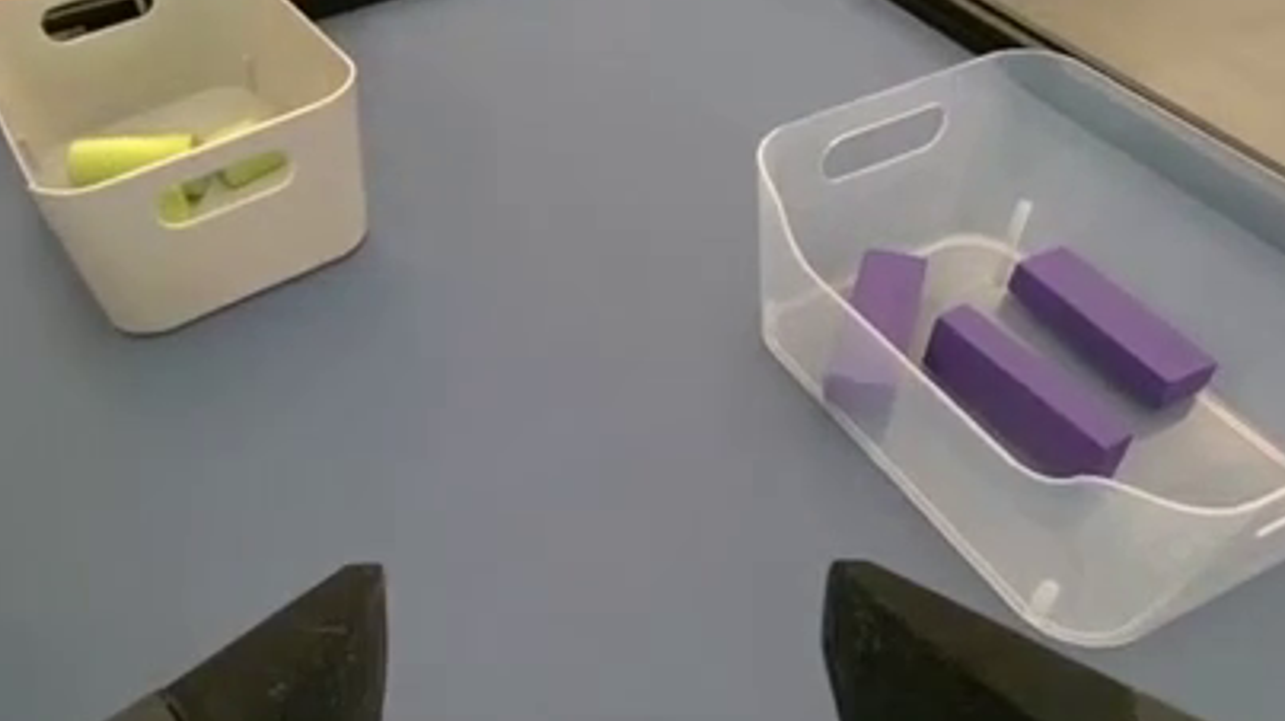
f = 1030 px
Operator: What's your best estimate of how long the purple block at x=1104, y=323 is? Reply in plain English.
Robot: 77 mm end to end.
Operator: Looking at the purple block at x=1104, y=323, how wide is it? Reply in plain English.
Robot: Around 29 mm across.
Operator: Depth estimate for the purple block at x=1104, y=323, please. Reply in plain English.
Robot: About 372 mm from the camera.
